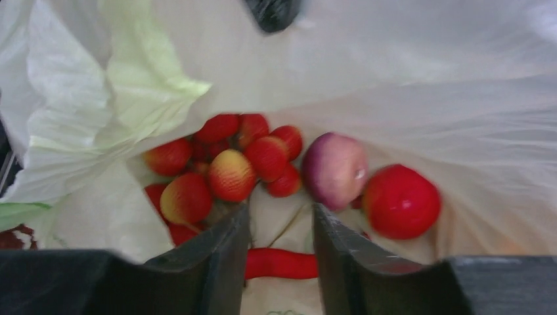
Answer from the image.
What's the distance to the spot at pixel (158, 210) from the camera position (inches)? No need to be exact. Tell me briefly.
Depth: 8 in.

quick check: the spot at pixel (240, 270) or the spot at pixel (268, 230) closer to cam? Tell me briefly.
The spot at pixel (240, 270).

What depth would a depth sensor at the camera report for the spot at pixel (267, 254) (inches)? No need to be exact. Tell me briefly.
9 in, roughly.

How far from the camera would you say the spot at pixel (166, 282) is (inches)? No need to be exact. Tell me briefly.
Maybe 2 in.

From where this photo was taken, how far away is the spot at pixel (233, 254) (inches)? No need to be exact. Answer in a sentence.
I'd estimate 4 in.

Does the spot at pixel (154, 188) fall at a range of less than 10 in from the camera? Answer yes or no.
yes

